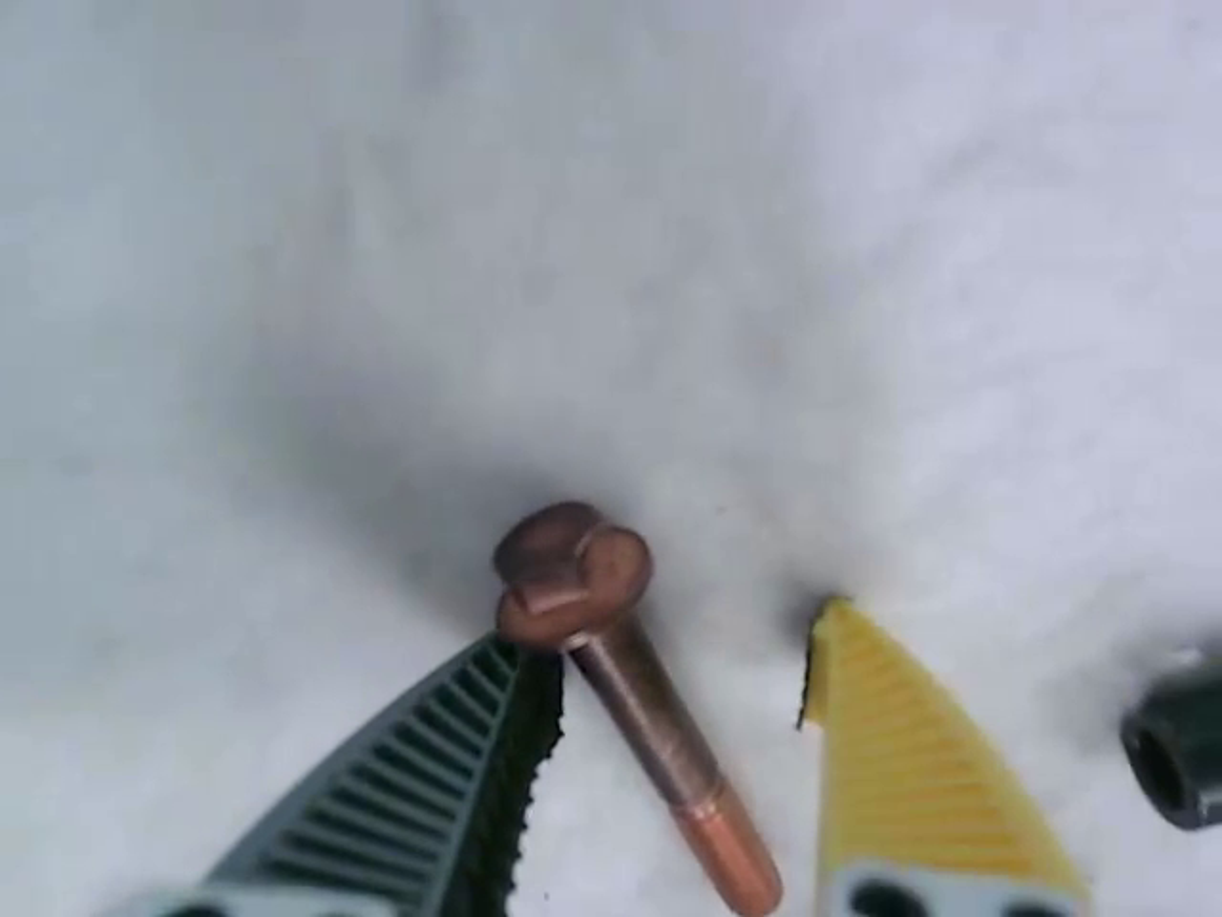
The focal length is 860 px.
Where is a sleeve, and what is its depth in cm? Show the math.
Pixel: (1182, 755)
Edges: (1170, 675), (1170, 822)
Size in the image = 822 - 675 = 147 px
True size ≈ 2.2 cm
Distance from the camera = focal length * true size / size in the image = 860 * 2.2 / 147 = 12.9 cm
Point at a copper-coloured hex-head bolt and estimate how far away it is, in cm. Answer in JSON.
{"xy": [640, 713], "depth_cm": 11.5}
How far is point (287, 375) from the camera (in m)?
0.107
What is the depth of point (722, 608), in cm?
12.6
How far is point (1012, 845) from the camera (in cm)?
7.9
